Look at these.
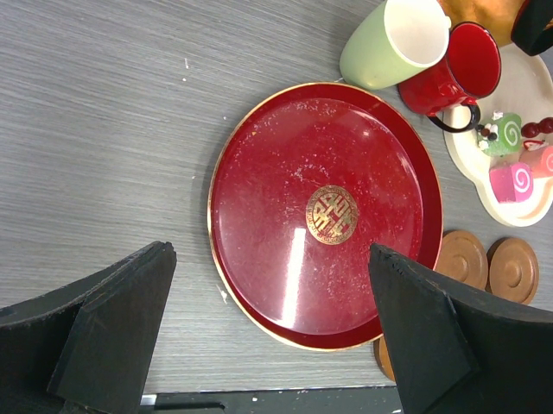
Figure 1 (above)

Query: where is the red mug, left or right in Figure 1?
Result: right
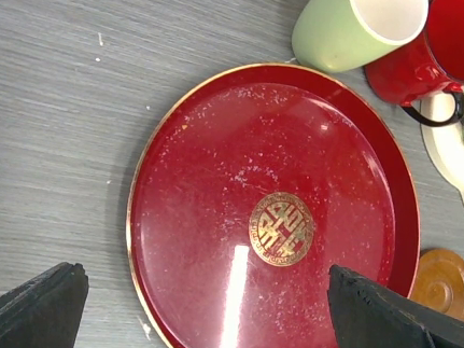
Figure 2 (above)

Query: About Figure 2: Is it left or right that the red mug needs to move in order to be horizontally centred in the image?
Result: left
